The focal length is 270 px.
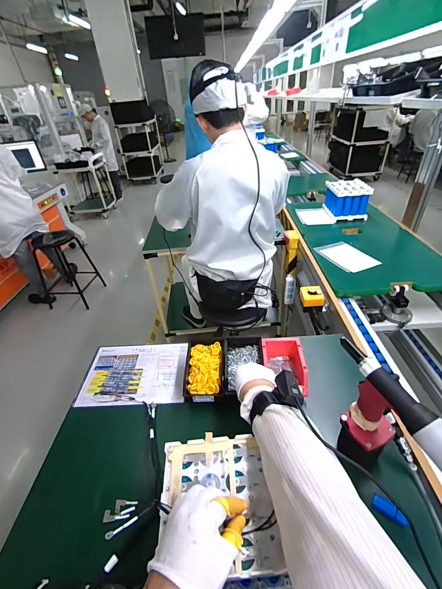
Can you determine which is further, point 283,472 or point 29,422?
point 29,422

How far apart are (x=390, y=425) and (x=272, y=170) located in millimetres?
849

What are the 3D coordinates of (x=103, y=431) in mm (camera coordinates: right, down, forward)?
(-279, 325, 648)

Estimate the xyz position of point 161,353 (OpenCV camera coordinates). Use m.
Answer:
(-0.186, 0.185, 0.858)

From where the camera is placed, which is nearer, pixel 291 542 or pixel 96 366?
pixel 291 542

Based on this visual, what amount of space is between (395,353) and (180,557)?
1.32 metres

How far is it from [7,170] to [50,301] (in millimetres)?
1072

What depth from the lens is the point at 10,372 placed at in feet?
6.71

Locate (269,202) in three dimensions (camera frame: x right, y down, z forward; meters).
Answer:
(0.183, -0.347, 1.029)

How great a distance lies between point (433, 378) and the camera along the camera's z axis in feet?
3.69

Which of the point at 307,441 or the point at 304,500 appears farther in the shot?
the point at 307,441

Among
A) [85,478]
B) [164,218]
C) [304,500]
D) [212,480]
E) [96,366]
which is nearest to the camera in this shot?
[304,500]

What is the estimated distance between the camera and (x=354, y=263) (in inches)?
44.07

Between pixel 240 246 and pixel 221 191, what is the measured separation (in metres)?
0.23

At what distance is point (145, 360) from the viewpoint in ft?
2.75

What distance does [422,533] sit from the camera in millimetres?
489

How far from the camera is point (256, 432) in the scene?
0.46m

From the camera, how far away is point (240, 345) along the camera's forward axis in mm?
801

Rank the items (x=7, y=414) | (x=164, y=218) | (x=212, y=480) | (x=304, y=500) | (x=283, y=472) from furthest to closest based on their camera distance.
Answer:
(x=7, y=414)
(x=164, y=218)
(x=212, y=480)
(x=283, y=472)
(x=304, y=500)

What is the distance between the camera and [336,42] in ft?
6.65

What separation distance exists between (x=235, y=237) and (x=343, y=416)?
2.315 ft

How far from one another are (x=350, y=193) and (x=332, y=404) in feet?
3.53

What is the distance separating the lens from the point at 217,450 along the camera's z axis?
47.3 centimetres
